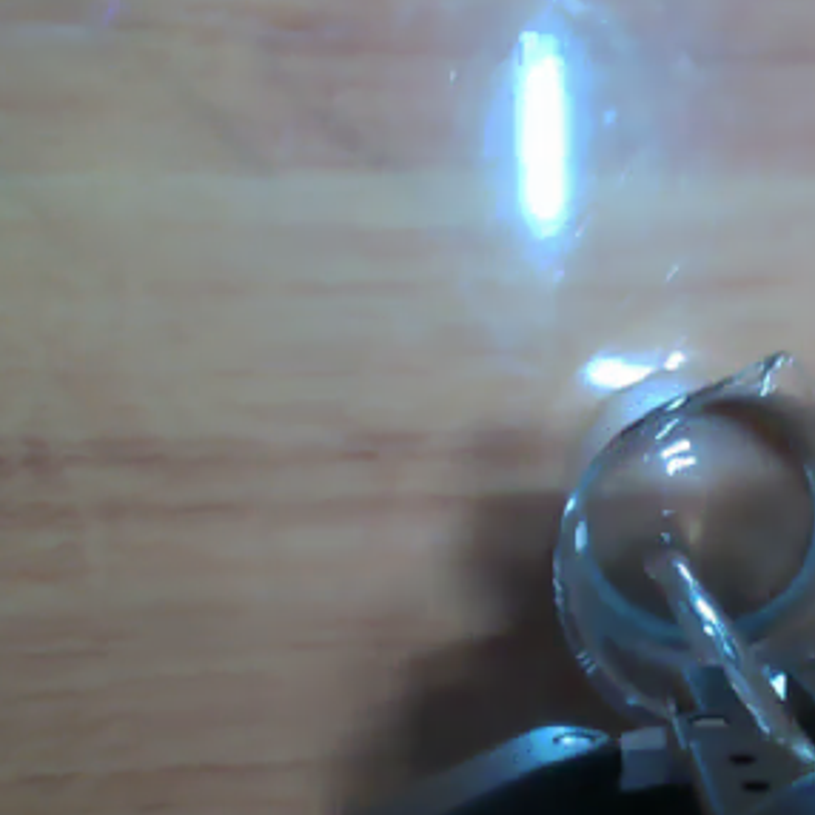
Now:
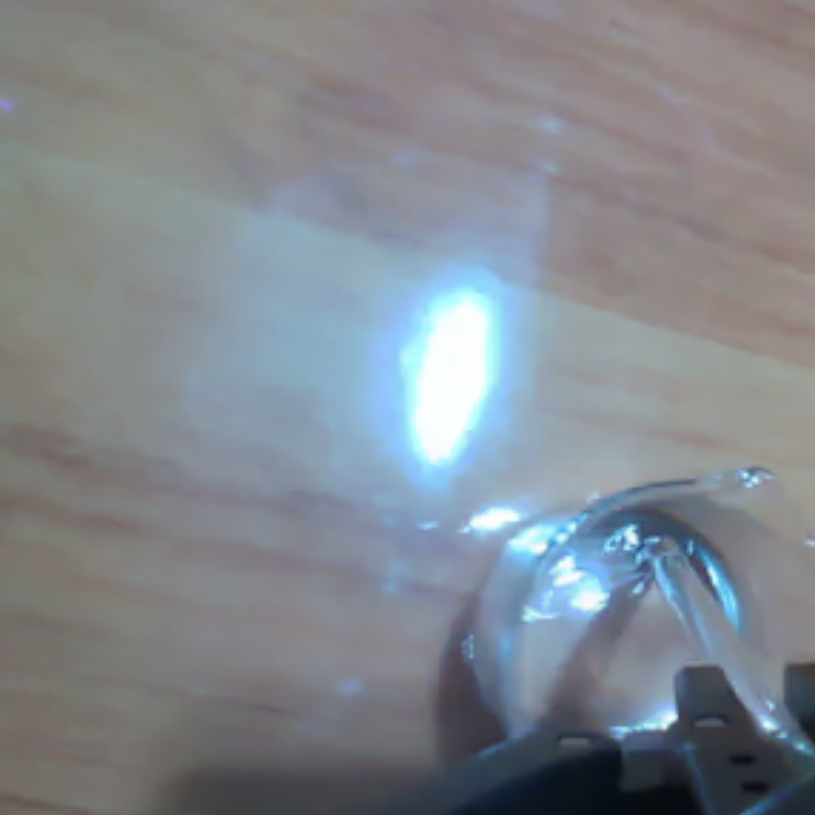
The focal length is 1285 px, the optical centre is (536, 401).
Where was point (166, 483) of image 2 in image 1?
[246, 456]
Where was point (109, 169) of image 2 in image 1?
[105, 175]
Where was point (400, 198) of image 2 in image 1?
[387, 121]
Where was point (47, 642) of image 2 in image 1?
[184, 626]
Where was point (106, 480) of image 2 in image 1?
[192, 467]
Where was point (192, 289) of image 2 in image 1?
[215, 268]
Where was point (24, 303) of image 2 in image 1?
[68, 324]
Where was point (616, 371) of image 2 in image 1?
[650, 234]
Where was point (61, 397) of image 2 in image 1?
[128, 402]
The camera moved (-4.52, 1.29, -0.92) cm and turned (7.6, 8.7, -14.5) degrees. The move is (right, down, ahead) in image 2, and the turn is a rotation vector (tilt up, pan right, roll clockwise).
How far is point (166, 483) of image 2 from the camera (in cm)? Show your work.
In image 1: (246, 456)
Lens distortion: small
Without the rotation = (246, 456) rotated by (-7.6, -8.7, 14.5) degrees = (2, 529)
Shift in x = 2 − 166 = -164 px
Pixels from centre = 2 − 536 = -534 px
Depth = (focal length × move right − pixels from centre × move ahead) / shift = (1285 × (-4.52) − (-534) × (-0.92)) / (-164) = (-5808.2 − 491.28) / (-164) = -6299.48 / (-164) = 38.4 cm
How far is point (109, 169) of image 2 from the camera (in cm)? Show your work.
In image 1: (105, 175)
Lens distortion: small
Without the rotation = (105, 175) rotated by (-7.6, -8.7, 14.5) degrees = (-58, 208)
Shift in x = -58 − 109 = -167 px
Pixels from centre = -58 − 536 = -594 px
Depth = (focal length × move right − pixels from centre × move ahead) / shift = (1285 × (-4.52) − (-594) × (-0.92)) / (-167) = (-5808.2 − 546.48) / (-167) = -6354.68 / (-167) = 38.1 cm
